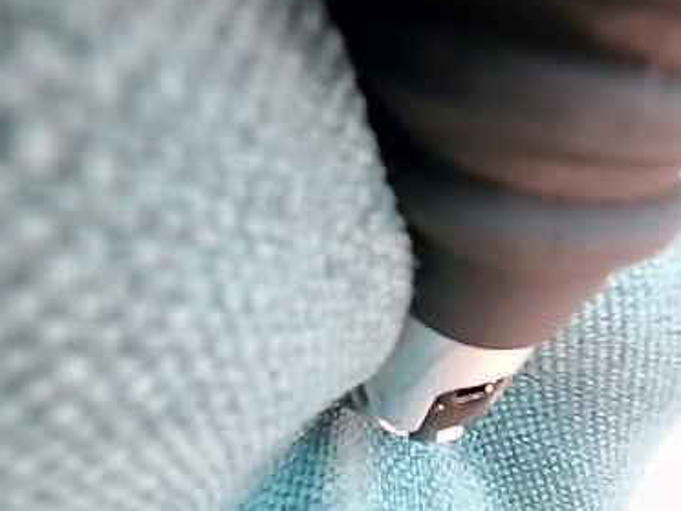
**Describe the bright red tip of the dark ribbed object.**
The tip is shiny silvery white, not red.

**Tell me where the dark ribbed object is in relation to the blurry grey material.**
The dark ribbed object is next to the grey material, on its right.

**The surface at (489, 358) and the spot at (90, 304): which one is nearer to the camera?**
the spot at (90, 304)

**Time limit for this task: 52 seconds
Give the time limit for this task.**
52 seconds

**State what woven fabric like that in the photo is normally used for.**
Woven fabric is normally used to make things like clothing, cushions or furniture covers.

